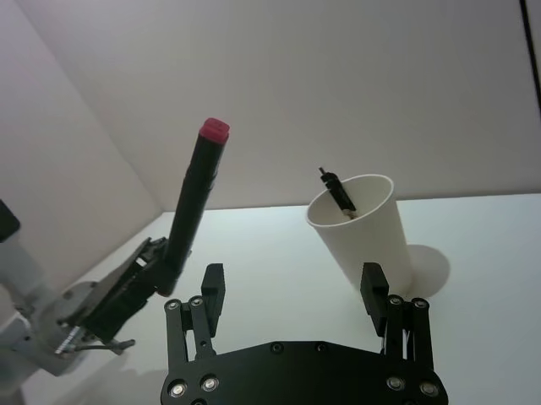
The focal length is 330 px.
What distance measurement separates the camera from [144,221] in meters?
1.02

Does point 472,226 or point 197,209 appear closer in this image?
point 197,209

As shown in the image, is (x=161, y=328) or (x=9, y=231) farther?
(x=161, y=328)

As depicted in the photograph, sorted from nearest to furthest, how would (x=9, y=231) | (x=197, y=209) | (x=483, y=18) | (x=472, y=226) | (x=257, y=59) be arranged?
1. (x=197, y=209)
2. (x=9, y=231)
3. (x=483, y=18)
4. (x=472, y=226)
5. (x=257, y=59)

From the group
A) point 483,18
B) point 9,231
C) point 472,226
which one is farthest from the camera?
point 472,226

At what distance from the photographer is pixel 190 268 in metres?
0.62

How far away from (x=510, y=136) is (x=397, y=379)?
357 mm

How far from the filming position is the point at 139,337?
20.08 inches

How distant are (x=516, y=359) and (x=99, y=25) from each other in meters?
0.84

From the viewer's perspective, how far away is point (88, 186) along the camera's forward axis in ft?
2.98

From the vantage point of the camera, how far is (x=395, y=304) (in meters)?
0.14

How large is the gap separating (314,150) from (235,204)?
0.30 metres

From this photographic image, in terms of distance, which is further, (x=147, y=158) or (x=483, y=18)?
(x=147, y=158)

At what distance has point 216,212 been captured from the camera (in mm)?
815

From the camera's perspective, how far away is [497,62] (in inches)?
12.84

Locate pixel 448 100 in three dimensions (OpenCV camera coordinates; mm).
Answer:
(200, -116, 375)

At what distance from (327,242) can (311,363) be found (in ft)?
0.66

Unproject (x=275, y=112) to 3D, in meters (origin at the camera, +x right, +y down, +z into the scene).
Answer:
(0.005, -0.146, 0.540)

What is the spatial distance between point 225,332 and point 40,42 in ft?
2.92

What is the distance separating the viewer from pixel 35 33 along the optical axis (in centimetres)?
83.3

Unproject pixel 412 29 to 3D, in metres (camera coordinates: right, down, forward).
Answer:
(0.151, -0.186, 0.353)

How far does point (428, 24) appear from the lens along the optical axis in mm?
341

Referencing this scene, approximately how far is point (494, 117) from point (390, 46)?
0.14 metres
